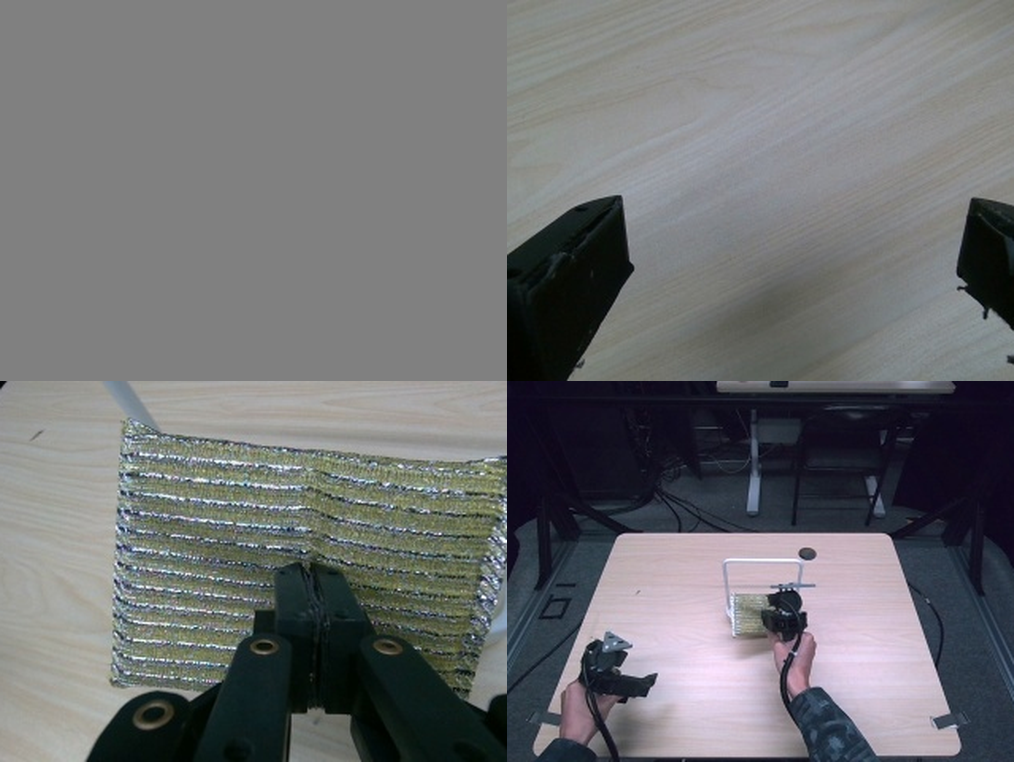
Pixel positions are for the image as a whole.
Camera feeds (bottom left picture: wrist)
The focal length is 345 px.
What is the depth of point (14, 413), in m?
0.352
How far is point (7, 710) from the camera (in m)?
0.206
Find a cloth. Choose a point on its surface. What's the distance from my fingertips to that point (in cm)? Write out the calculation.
Where the fingertips would meet: at (301, 597), depth ≈ 11.2 cm
Cloth: at (257, 524), depth ≈ 10.6 cm
Forward = object depth − fingertip depth = 10.6 − 11.2 = -0.6 cm
Right of the fingertips ≈ -1.4 cm
Down from the fingertips ≈ -2.3 cm
Straight-line distance = √(forward² + right² + down²) = √((-0.6)² + (-1.4)² + (-2.3)²) = 2.8 cm
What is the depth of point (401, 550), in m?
0.099
